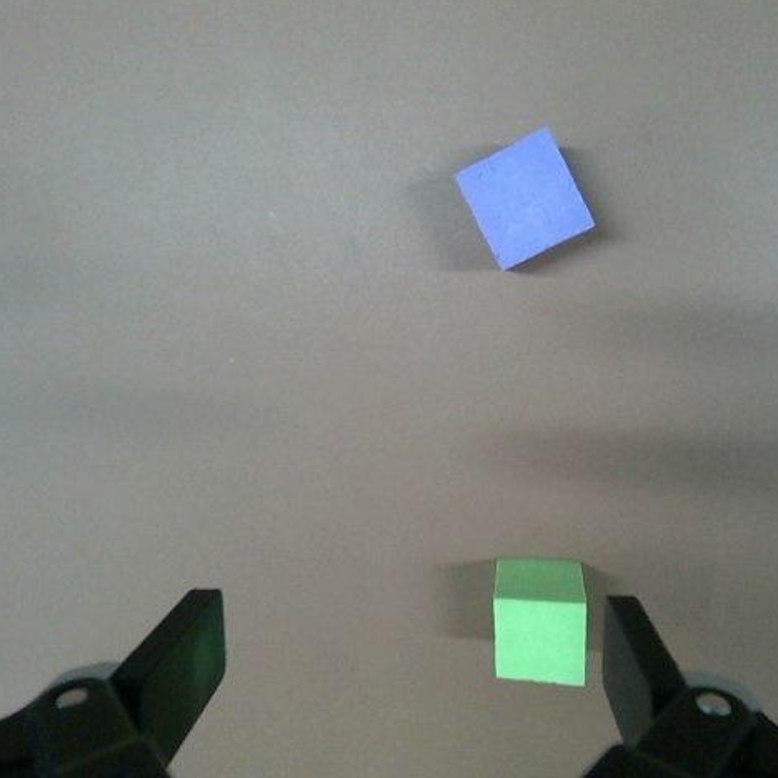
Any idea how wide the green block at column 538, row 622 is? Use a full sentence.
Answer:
The green block at column 538, row 622 is approximately 6.1 cm in width.
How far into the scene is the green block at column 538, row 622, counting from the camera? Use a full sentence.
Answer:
The range from the camera to the green block at column 538, row 622 is 42.1 cm.
